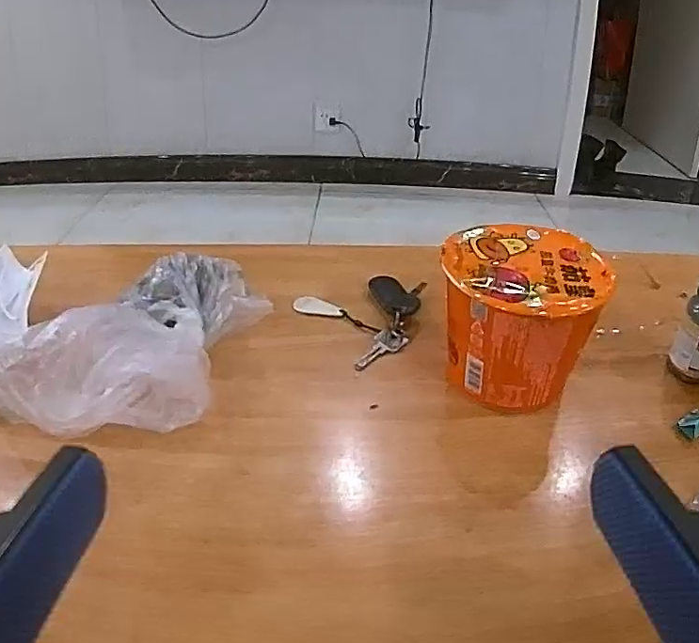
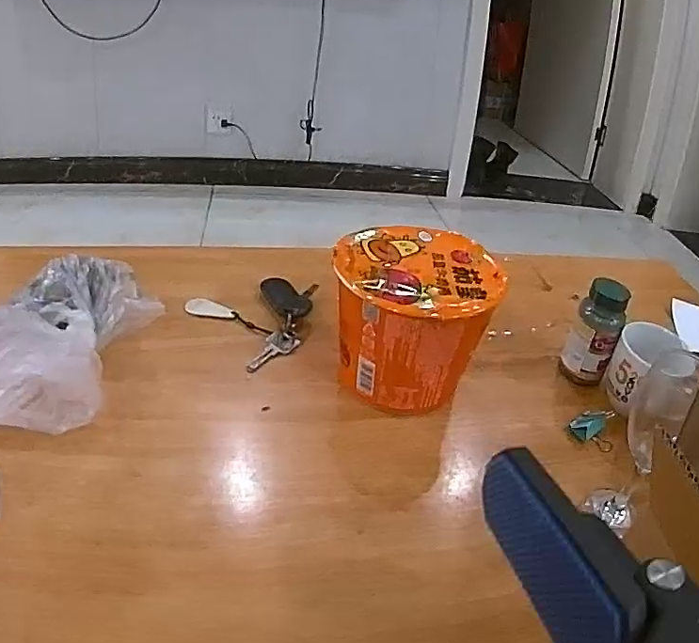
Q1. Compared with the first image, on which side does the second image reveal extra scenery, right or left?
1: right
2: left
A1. 1

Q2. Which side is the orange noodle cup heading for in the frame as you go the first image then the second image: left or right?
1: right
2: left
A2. 2

